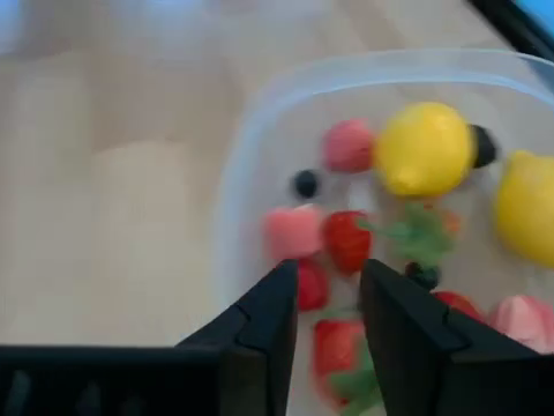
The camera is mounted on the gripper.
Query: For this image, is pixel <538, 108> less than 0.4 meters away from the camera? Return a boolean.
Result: true
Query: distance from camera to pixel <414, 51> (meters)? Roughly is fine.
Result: Looks like 0.26 meters.
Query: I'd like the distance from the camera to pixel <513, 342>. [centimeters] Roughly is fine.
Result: It's about 6 centimeters away.
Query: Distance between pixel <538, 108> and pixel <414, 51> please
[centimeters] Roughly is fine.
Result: About 9 centimeters, straight-line.
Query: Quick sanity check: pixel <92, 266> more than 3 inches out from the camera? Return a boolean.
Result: true
